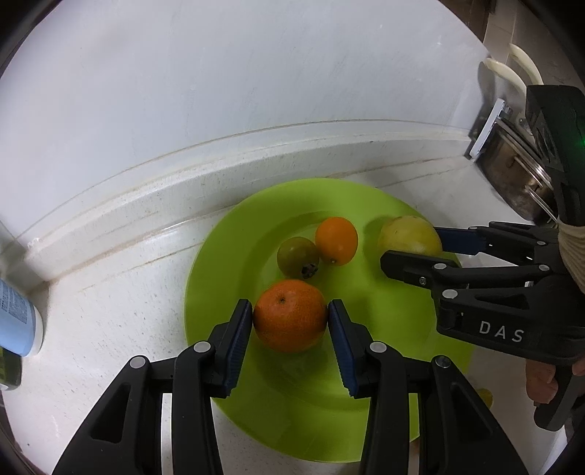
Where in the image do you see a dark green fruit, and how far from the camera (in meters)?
(297, 257), 0.143 meters

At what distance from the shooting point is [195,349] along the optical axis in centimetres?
7.1

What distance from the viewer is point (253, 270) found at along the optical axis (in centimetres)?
15.7

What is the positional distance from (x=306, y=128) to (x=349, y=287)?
145 millimetres

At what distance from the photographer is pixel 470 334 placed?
64 mm

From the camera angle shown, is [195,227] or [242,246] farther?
[195,227]

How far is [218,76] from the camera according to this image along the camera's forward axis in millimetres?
116

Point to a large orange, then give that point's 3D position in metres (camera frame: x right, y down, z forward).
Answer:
(290,322), at (0.000, 0.035, 0.102)

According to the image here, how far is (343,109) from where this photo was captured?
18.6cm

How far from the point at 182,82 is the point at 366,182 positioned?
0.694 ft

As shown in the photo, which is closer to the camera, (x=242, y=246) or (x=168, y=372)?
(x=168, y=372)

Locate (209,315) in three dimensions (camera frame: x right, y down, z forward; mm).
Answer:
(-49, 41, 128)

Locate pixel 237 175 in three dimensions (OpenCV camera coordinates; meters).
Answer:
(-0.044, -0.062, 0.178)

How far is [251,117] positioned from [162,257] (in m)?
0.14

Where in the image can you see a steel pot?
(512, 172)

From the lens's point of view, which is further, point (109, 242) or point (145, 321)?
point (109, 242)

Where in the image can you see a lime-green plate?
[227,256]

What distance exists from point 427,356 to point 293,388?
10.0cm

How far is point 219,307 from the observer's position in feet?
0.44

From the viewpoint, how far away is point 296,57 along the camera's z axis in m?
0.12

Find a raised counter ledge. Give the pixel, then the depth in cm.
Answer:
(219, 164), 16.7 cm

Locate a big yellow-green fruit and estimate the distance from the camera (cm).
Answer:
(406, 232), 13.5 cm

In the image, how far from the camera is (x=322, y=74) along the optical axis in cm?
14.6
